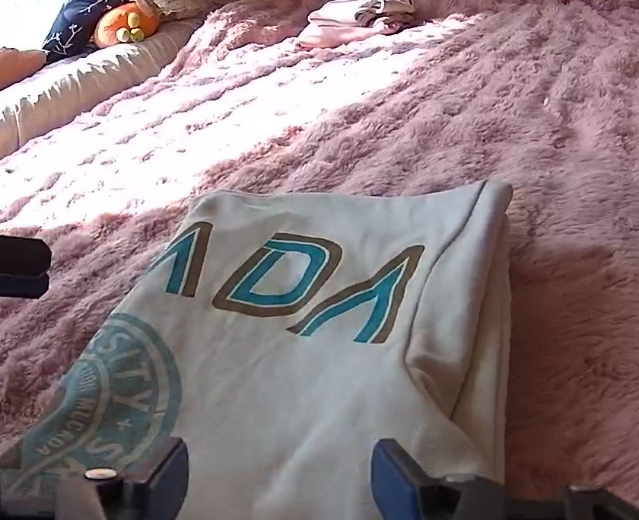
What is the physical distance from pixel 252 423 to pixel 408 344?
81 mm

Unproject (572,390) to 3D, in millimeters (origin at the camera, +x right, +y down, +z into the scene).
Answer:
(121, 59, 245)

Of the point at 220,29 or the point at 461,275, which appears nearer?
the point at 461,275

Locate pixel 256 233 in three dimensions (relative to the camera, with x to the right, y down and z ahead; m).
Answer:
(-0.045, -0.020, 0.413)

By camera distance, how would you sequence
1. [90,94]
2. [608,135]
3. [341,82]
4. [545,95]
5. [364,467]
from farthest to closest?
1. [90,94]
2. [341,82]
3. [545,95]
4. [608,135]
5. [364,467]

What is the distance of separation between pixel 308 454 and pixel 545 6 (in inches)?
55.36

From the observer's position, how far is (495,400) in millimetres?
221

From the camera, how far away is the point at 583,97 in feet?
1.908

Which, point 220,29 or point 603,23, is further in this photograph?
point 220,29

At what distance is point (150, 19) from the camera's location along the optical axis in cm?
161.2

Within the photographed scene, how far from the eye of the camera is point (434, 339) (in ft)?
0.818

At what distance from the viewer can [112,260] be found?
1.621 feet

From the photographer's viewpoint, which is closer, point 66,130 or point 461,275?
point 461,275

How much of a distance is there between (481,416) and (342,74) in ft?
2.757

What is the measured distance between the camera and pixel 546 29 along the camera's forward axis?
39.70 inches

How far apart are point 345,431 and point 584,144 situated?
14.62 inches

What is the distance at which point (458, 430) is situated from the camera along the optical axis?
196mm

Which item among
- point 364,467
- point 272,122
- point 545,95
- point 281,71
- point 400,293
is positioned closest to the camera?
point 364,467

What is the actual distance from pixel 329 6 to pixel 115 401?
53.18 inches

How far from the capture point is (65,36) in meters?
1.657

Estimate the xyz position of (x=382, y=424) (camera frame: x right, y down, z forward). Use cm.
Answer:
(2.4, 6.2, 21.0)

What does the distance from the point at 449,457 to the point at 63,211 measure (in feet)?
1.992

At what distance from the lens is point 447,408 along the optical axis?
0.220 metres
